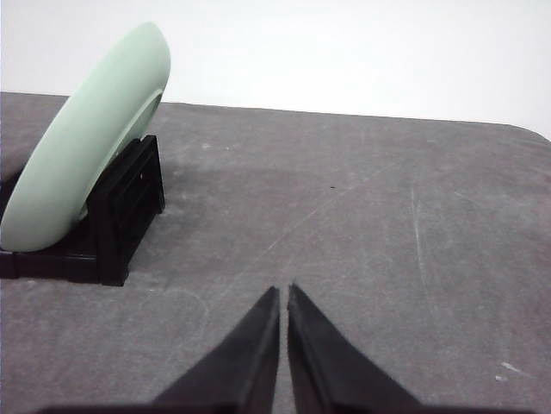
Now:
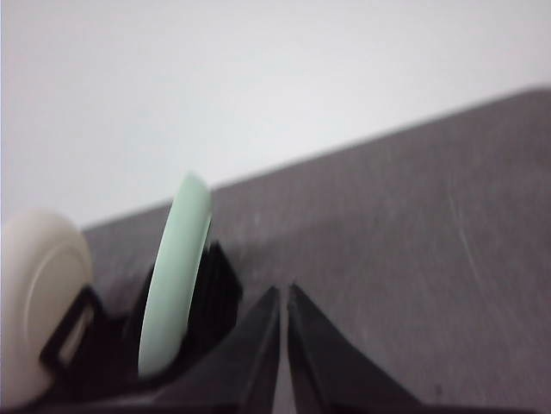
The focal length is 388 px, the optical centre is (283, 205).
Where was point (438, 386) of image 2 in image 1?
hidden
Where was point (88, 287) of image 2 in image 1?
out of view
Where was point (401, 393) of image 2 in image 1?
on the gripper
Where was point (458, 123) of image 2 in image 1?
[436, 131]
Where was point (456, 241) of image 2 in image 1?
[409, 229]
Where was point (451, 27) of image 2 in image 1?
[466, 33]
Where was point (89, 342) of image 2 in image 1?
out of view
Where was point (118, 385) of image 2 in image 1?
out of view
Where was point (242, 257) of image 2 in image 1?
[176, 175]
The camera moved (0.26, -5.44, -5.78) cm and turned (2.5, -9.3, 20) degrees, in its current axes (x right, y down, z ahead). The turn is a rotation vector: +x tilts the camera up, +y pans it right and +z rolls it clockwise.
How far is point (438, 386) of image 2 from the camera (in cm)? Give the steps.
Same point in image 1: hidden, so can't triangulate
Depth by eye ~ 29.7 cm
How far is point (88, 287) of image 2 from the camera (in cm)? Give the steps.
Same point in image 1: out of view, so can't triangulate
Depth by eye ~ 45.6 cm
